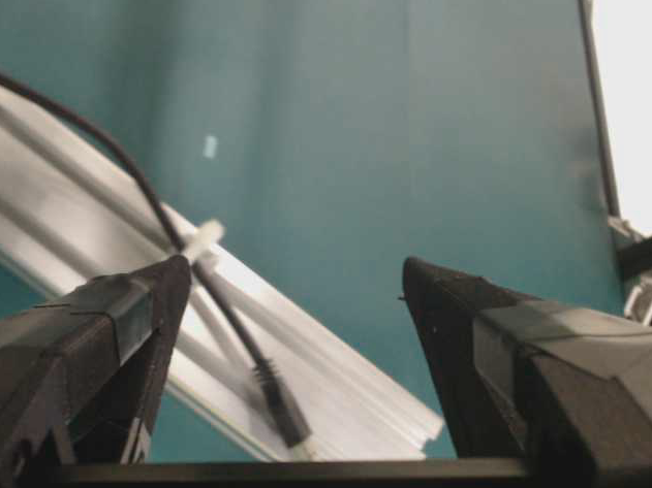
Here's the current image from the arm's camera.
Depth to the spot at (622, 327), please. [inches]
4.2 inches
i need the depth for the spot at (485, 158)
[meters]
0.394 meters
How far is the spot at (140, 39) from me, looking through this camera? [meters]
0.342 meters
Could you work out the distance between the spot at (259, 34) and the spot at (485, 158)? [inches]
5.9 inches
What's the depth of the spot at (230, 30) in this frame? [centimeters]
36.3 centimeters
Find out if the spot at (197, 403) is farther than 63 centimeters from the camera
nope
